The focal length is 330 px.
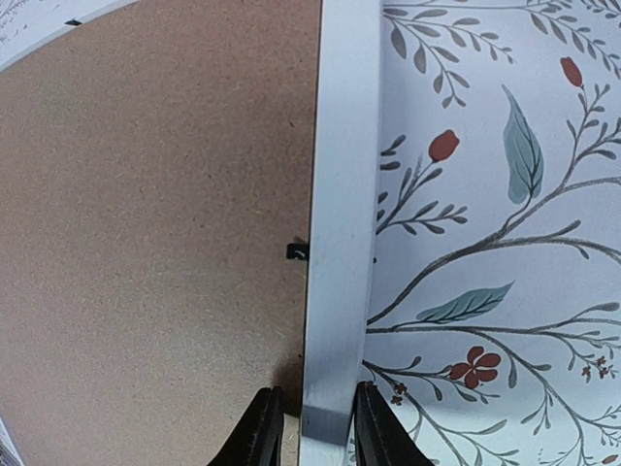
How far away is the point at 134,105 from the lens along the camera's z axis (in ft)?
0.307

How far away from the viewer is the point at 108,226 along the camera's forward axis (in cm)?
10.3

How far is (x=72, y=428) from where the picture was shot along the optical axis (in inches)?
5.46

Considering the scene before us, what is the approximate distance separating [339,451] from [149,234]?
0.092 m

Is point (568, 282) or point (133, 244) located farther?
point (133, 244)

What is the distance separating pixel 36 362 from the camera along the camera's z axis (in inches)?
5.37

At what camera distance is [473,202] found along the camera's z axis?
84 millimetres

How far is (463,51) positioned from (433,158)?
3.4 cm

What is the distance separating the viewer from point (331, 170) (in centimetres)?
7.9

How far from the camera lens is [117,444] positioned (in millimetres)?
126

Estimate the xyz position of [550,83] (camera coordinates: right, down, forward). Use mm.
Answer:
(70, -44, 73)

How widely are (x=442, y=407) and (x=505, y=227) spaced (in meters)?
0.062

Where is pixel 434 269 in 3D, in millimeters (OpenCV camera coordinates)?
(35, 11, 90)

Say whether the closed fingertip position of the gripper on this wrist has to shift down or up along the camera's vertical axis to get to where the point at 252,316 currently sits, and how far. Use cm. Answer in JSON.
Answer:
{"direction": "up", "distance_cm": 2.7}

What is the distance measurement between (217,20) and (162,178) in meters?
0.051

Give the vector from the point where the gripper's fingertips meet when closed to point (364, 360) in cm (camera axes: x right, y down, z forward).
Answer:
(1.5, -1.2, 0.5)

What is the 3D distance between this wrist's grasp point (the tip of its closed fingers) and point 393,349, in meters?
0.029

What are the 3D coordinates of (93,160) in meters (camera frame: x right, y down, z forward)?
(-0.080, -0.026, 0.101)

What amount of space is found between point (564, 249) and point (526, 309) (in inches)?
0.83

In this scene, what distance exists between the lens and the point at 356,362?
0.083m

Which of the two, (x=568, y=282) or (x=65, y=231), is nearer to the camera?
(x=568, y=282)

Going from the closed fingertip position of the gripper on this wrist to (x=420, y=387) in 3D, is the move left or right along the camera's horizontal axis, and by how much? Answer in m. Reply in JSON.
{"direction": "right", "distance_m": 0.033}

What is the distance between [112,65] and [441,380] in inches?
6.14

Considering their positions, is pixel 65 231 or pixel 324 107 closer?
pixel 324 107

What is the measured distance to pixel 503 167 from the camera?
3.18 inches
